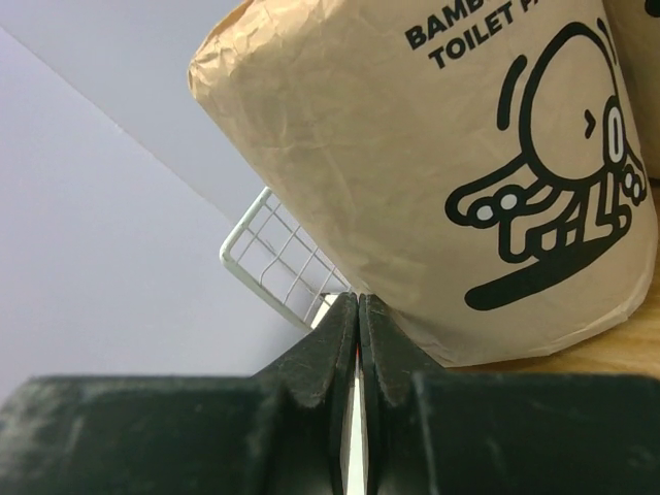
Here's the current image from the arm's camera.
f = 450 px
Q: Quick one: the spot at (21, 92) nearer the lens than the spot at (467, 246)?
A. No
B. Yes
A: A
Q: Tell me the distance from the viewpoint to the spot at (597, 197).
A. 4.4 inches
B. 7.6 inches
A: A
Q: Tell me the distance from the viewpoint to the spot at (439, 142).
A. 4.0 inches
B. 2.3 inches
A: A
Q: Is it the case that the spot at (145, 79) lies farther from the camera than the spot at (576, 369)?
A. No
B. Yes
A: B
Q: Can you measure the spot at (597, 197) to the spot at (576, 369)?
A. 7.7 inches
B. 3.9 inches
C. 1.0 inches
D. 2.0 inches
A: D
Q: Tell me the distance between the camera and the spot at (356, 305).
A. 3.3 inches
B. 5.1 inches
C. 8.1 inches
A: B
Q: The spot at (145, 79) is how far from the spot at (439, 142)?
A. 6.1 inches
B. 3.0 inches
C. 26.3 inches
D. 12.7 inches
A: C
